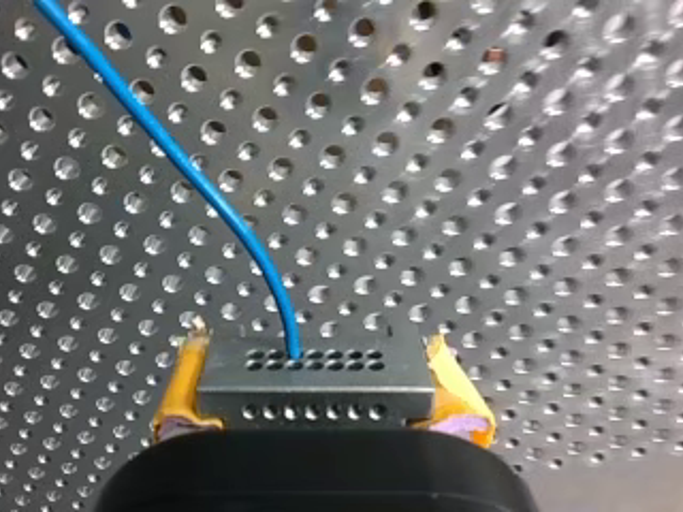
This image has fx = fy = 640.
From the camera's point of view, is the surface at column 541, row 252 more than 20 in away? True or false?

false

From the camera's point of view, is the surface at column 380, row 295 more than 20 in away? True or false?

false

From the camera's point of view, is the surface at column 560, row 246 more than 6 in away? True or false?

true

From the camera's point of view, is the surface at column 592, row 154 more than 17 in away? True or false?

false

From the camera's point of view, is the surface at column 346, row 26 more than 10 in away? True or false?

false

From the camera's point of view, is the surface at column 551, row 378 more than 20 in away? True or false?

false

